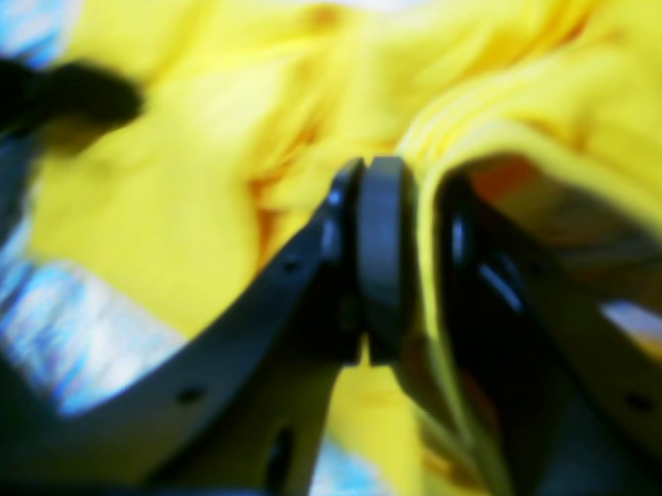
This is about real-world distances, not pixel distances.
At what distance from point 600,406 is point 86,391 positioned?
1.113 ft

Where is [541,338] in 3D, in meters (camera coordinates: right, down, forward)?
(0.030, 0.013, 0.066)

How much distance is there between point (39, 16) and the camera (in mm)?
382

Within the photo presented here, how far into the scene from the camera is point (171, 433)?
2.19 inches

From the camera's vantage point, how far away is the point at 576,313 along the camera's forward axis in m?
0.07

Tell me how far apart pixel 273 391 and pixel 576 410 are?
4.0 centimetres

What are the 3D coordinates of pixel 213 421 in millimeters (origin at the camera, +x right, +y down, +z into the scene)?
(-12, 19, 57)

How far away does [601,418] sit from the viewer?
0.169 ft

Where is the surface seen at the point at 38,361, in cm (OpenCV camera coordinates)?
(-18.8, 7.4, 35.8)

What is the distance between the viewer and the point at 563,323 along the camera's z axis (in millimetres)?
65

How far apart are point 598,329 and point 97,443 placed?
0.06 metres

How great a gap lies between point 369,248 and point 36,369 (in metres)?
0.34

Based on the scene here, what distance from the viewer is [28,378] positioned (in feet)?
1.19

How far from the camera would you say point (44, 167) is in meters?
0.36

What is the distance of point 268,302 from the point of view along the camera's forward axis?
79mm

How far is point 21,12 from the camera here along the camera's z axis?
0.39 meters
